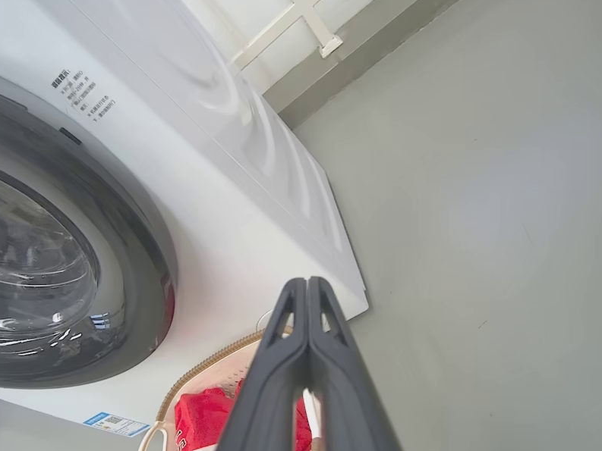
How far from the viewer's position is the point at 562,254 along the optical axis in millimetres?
441

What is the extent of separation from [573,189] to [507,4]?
573 millimetres

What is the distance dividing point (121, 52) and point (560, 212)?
0.531 metres

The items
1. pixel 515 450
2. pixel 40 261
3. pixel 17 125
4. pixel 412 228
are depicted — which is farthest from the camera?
pixel 412 228

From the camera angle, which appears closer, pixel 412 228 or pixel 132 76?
pixel 132 76

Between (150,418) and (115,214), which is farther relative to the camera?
(150,418)

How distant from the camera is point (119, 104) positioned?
0.315 m

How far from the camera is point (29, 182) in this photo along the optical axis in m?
0.322

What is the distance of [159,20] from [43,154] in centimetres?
25.9

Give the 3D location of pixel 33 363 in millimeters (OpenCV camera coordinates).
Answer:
(-361, 187, 485)

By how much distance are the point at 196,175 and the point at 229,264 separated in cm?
13.0

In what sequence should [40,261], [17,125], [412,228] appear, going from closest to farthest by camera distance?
[17,125] → [40,261] → [412,228]

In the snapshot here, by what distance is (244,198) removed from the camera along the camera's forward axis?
0.393 meters

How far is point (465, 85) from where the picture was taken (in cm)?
74.9

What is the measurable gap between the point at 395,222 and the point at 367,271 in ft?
0.332

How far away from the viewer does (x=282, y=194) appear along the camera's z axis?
19.09 inches

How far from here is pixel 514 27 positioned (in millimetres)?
757

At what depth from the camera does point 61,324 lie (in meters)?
0.480

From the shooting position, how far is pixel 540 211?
0.491 m

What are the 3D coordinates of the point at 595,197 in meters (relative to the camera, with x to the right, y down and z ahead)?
(0.364, -0.035, 0.455)

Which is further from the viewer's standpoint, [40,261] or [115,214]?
[40,261]

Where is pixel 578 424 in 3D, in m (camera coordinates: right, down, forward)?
(0.258, 0.185, 0.338)

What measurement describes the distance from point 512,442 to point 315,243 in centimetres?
29.7
